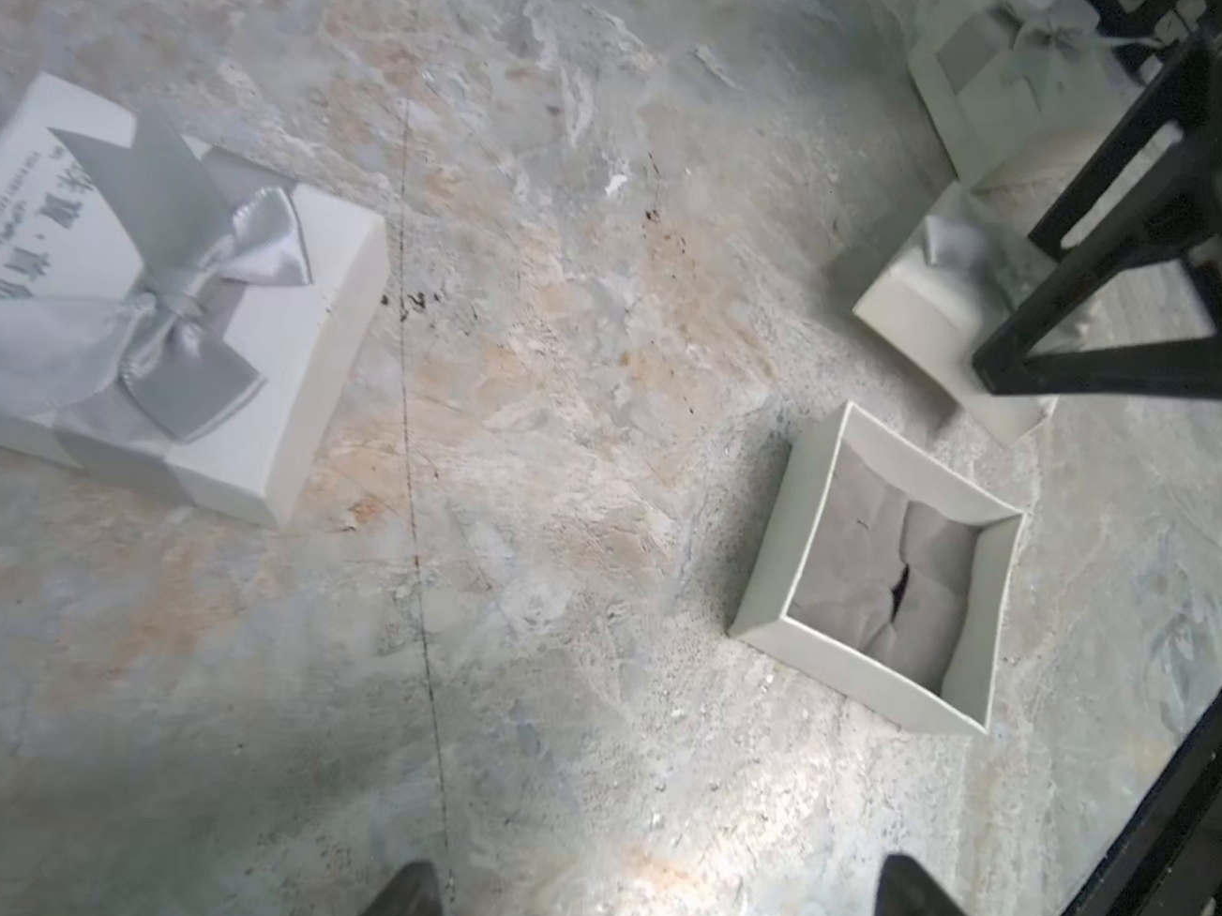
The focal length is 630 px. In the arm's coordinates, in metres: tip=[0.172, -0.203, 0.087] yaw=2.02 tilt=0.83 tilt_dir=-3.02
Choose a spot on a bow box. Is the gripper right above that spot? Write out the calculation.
Bow box: pixel (1022, 84)
Going straight down, the gripper lands at: (558, 816)
Error right in the image ≈ 0.169 m
Error up in the image ≈ 0.255 m
Image right, in the arm's axes = (cos(yaw), sin(yaw)) = (cos(2.02), sin(2.02)) = (-0.434, 0.901)
Image up, in the arm's axes = (-sin(yaw), cos(yaw)) = (-0.901, -0.434)
Move = error right × image right + error up × image up = 0.169 × (-0.434, 0.901) + 0.255 × (-0.901, -0.434) = (-0.303, 0.042) m
New position = tip + move = (0.172, -0.203) + (-0.303, 0.042) = (-0.131, -0.161) m
Length of the move = √((-0.303)² + 0.042²) = 0.306 m
Lined up (within 0.02 m)? 0.306 ≥ 0.02, so no
